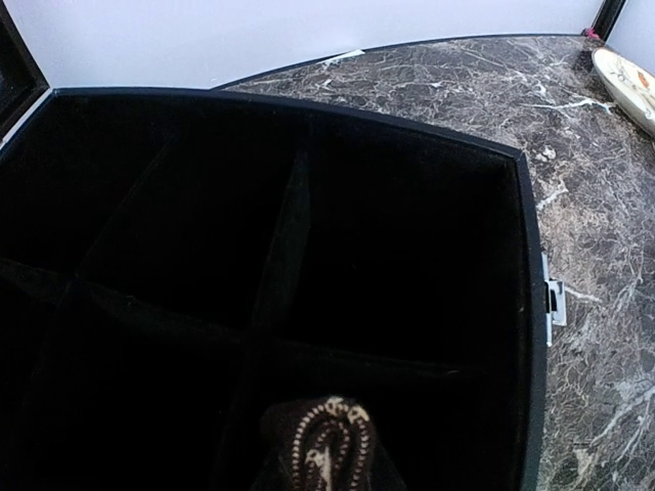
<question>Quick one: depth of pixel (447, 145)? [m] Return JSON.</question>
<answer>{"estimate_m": 0.125}</answer>
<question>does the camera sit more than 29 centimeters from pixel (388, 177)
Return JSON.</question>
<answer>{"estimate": false}</answer>
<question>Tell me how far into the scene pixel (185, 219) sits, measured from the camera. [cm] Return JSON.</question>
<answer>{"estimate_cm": 17.5}</answer>
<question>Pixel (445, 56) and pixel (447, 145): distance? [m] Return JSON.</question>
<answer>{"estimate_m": 0.238}</answer>
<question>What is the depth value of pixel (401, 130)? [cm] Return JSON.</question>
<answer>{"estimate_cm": 12.6}</answer>
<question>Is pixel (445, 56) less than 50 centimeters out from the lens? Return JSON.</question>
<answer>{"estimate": true}</answer>
